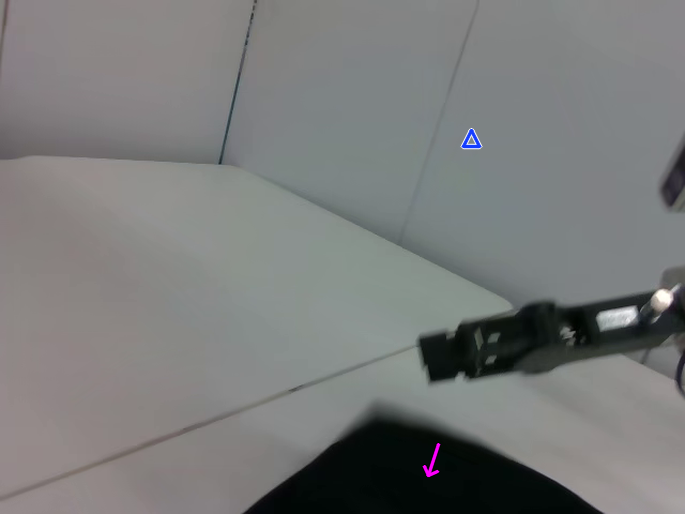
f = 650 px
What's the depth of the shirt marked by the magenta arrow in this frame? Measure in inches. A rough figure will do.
It's about 18 inches away.
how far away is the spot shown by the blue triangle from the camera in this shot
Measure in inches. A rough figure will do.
Approximately 36 inches.
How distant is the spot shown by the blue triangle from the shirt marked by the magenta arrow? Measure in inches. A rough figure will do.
Around 23 inches.
